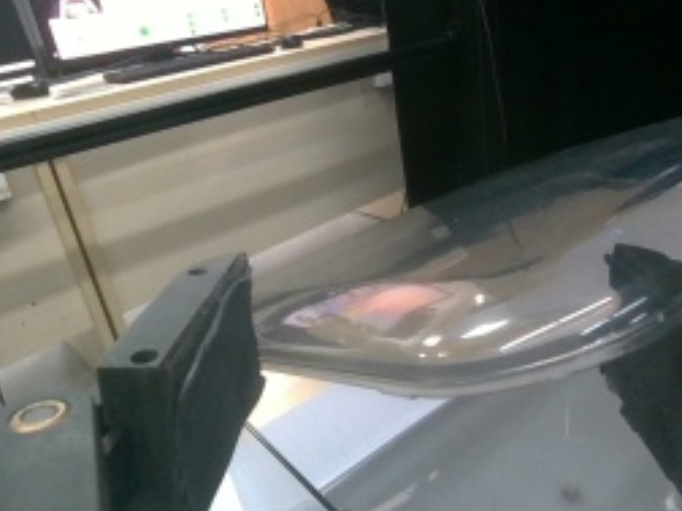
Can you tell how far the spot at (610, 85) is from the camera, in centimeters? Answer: 127.5 cm.
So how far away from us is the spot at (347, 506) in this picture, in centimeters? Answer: 25.4 cm.
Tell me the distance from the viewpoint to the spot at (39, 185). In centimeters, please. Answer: 122.9 cm.
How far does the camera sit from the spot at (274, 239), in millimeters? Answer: 1637 mm.
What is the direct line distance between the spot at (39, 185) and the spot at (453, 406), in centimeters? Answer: 116.8 cm.
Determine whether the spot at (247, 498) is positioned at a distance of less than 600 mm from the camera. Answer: Yes.
